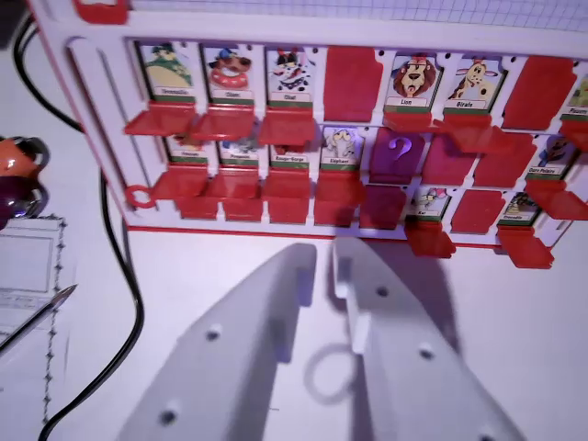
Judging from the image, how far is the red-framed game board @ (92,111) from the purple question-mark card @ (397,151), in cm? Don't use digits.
Seventeen centimetres
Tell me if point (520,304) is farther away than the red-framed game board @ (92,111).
Yes
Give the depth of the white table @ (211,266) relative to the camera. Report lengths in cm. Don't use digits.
Twenty-four centimetres
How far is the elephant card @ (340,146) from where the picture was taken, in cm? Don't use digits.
Nineteen centimetres
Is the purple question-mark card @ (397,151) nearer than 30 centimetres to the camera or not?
Yes
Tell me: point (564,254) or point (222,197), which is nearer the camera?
Point (222,197)
